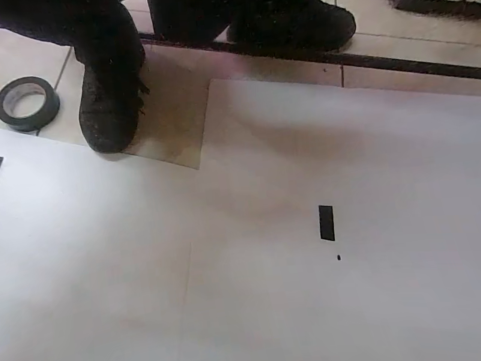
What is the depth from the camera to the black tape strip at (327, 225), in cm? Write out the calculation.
Edge pixels: (325, 205), (327, 240)
Real span parallel to the image plane ≈ 6.1 cm
Apparent span = sqrt((327 - 325)^2 + (240 - 205)^2) = 35 px
Focal length ≈ 290 px
Distance = focal length * real span / apparent span = 290 * 6.1 / 35 = 50.5 cm
